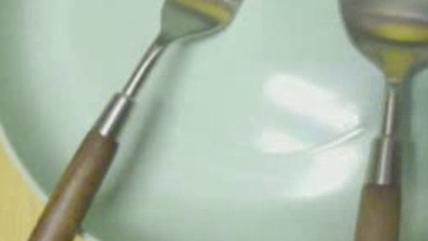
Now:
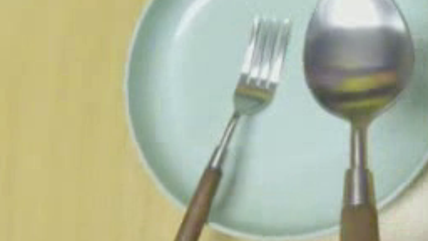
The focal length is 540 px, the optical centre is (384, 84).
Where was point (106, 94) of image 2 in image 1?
out of view
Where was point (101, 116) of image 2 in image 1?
out of view
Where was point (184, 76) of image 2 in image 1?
out of view
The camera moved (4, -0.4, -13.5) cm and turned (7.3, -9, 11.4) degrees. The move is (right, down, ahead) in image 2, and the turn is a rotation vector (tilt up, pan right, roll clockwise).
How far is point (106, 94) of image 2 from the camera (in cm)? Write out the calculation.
Same point in image 1: out of view, so can't triangulate
Depth by eye ≈ 33.7 cm
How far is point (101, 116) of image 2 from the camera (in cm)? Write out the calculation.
Same point in image 1: out of view, so can't triangulate
Depth by eye ≈ 33.3 cm
